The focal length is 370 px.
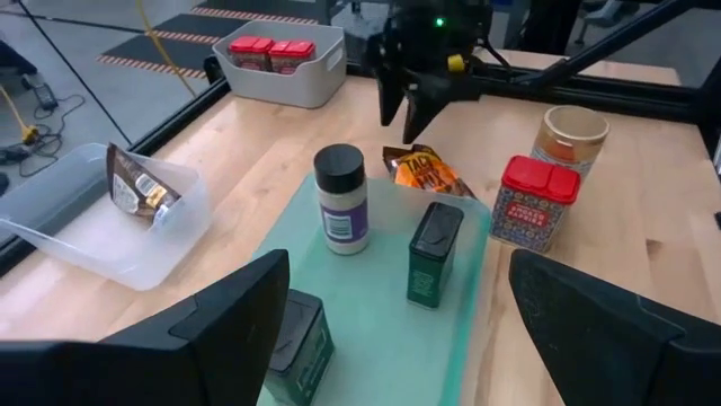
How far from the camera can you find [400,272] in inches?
14.50

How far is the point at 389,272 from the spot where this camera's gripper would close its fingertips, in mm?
264

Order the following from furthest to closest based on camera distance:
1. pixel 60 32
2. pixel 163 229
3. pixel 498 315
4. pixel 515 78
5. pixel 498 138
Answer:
1. pixel 60 32
2. pixel 515 78
3. pixel 498 138
4. pixel 163 229
5. pixel 498 315

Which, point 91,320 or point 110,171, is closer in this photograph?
point 91,320

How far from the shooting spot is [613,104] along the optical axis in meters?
0.539

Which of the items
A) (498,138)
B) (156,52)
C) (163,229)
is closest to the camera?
(163,229)

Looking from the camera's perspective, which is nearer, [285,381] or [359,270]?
[285,381]

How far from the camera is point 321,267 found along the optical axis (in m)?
0.377

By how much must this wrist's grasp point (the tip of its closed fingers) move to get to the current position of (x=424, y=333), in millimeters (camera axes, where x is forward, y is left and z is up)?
(214, -44, -93)

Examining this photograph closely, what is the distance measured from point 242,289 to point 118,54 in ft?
11.773

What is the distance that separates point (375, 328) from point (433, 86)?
0.229 meters

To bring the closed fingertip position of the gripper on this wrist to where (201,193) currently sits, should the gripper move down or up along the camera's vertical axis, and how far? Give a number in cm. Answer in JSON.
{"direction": "up", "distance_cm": 3.3}

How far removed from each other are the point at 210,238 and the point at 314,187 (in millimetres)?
136

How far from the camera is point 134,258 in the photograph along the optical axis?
33.4 cm

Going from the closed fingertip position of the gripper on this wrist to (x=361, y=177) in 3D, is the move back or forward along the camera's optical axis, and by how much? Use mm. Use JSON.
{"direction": "forward", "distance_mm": 213}

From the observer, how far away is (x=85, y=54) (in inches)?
113.81

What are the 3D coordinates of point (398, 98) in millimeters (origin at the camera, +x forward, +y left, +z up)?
(453, -43, 133)

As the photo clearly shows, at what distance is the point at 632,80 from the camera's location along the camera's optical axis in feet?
1.870

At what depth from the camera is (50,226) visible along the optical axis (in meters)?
0.412

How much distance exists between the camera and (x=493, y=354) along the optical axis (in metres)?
0.307

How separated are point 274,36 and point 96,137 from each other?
2005 mm

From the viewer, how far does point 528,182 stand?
33.2cm

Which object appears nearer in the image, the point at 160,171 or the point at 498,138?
the point at 160,171

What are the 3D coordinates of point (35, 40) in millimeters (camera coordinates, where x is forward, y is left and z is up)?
(3122, 2830, 1433)

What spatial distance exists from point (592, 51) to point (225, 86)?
22.53 inches

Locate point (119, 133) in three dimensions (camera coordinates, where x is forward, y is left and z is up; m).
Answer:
(2.090, 1.408, 0.420)

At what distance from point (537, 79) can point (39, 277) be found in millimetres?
694
